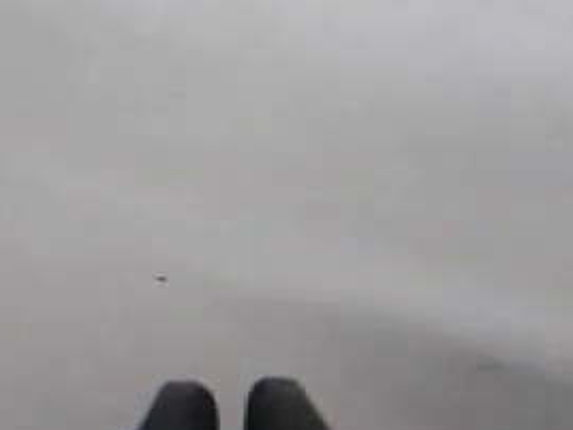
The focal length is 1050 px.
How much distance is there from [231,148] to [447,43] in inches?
1.94

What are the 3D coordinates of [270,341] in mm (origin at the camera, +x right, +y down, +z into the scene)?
(-4, 27, 229)

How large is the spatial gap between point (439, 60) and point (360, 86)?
1.6 cm

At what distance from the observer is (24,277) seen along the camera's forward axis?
0.239 m

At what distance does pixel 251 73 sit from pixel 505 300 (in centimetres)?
7.0

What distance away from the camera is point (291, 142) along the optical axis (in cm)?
22.2

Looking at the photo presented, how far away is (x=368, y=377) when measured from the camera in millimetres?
226

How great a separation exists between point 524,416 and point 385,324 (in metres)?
0.033

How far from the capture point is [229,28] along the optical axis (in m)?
0.221

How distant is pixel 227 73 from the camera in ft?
0.729

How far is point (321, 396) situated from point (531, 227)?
5.7cm

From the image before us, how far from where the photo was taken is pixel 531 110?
0.211m

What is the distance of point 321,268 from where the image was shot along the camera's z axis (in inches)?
8.84

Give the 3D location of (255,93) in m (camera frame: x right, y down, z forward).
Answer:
(-0.007, -0.026, 0.222)

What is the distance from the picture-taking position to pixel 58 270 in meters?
0.237

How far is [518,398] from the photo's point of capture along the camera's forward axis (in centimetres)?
22.1

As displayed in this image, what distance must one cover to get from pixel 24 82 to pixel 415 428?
11.4 cm

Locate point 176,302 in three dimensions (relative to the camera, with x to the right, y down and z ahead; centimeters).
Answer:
(-2.4, 1.9, 23.2)
